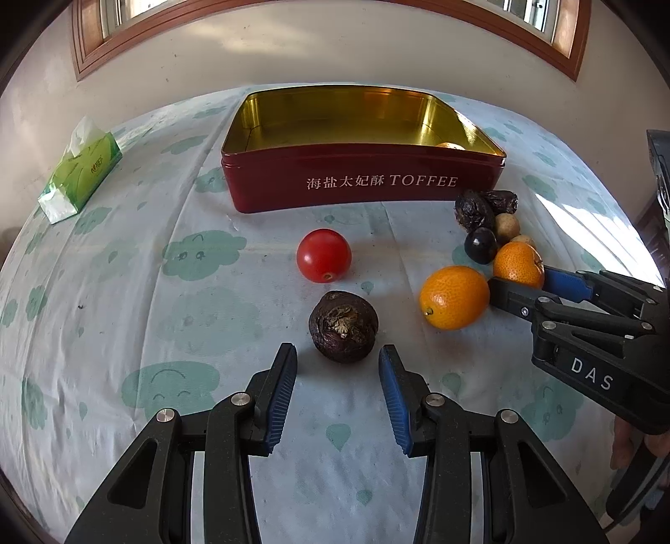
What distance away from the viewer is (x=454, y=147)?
0.200 meters

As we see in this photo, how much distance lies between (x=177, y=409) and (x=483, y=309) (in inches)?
6.82

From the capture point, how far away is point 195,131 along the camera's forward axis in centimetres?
28.4

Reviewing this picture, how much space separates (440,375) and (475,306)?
41 millimetres

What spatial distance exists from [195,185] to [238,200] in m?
0.080

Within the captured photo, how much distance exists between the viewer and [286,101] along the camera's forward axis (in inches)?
9.93

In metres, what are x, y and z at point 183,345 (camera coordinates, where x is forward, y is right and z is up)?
(0.127, -0.088, -0.036)

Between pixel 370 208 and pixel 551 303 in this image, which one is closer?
pixel 551 303

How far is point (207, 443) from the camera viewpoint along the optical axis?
54 mm

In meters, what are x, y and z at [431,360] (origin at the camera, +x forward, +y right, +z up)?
(0.128, 0.052, -0.041)

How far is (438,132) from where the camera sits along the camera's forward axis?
0.275m

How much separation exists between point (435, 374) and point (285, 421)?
80 millimetres

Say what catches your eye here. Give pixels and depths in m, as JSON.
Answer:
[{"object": "cloud-print cloth", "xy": [167, 317], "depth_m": 0.136}, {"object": "red tomato", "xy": [323, 255], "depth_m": 0.135}, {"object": "wrinkled dark fruit", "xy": [344, 327], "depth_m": 0.115}]

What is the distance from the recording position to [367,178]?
0.569 feet

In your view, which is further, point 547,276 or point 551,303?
point 547,276

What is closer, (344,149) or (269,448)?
(269,448)

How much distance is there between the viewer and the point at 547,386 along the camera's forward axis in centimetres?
11.5

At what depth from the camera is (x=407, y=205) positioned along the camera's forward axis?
0.192m
